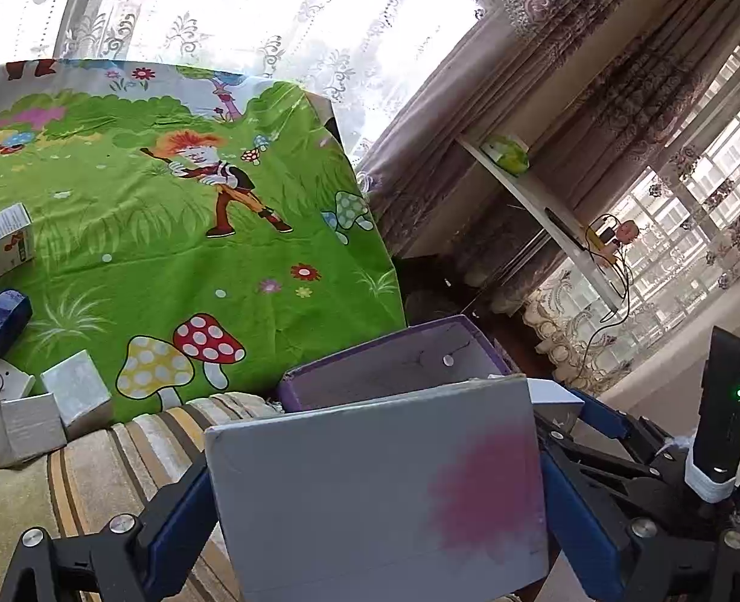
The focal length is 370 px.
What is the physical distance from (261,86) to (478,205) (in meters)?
1.273

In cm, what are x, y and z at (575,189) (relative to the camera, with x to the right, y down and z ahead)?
(86.5, -49.9, 137.0)

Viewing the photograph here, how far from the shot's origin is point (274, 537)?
0.242 feet

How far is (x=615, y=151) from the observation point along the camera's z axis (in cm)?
119.6

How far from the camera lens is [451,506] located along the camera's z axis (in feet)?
0.271

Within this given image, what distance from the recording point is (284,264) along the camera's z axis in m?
0.406

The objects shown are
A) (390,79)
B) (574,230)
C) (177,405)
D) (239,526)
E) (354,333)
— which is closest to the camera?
(239,526)

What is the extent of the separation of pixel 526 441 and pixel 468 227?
1751 millimetres

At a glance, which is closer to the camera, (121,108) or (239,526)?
(239,526)

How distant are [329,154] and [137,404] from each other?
0.398 metres

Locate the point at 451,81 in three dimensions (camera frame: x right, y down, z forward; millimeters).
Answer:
(211, -601, 870)

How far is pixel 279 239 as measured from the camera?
1.419 feet

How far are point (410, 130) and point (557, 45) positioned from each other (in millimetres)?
551

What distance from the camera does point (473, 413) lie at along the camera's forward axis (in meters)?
0.091

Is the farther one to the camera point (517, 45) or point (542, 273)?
point (542, 273)

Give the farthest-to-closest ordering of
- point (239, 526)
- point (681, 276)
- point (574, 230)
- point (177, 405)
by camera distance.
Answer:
point (681, 276)
point (574, 230)
point (177, 405)
point (239, 526)

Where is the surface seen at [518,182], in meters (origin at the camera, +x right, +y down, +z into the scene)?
(0.445, -0.372, 1.036)

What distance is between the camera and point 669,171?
1.144 meters

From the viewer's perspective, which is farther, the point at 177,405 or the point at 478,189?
the point at 478,189

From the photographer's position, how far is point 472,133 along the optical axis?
105.6 centimetres

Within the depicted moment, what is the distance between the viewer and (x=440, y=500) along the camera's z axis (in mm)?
83

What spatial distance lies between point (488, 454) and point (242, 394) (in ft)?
0.731

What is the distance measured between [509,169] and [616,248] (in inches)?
17.66
